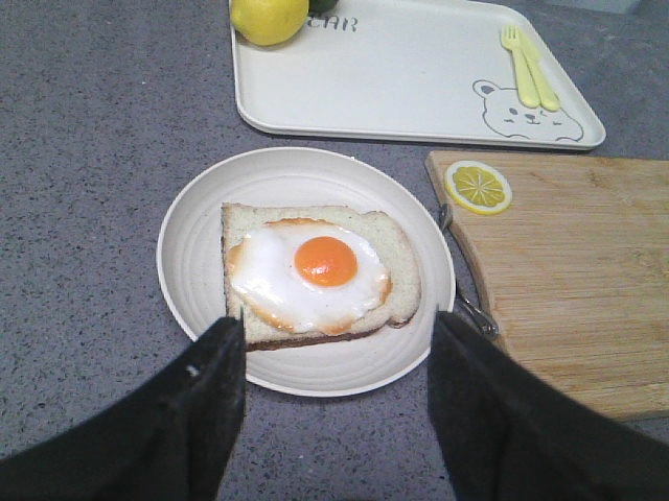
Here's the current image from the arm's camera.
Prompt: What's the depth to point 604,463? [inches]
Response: 2.5 in

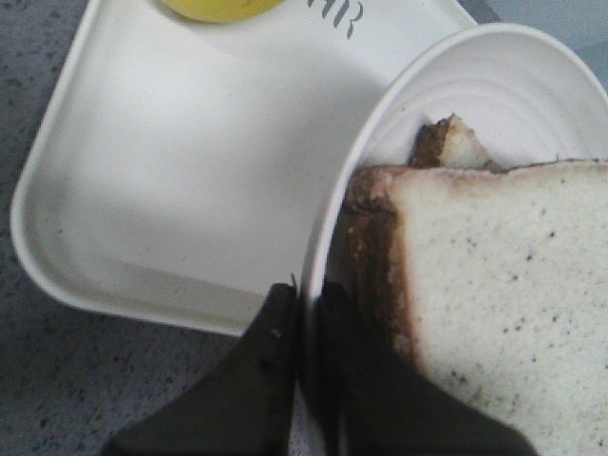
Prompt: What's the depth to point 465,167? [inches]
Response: 6.3 in

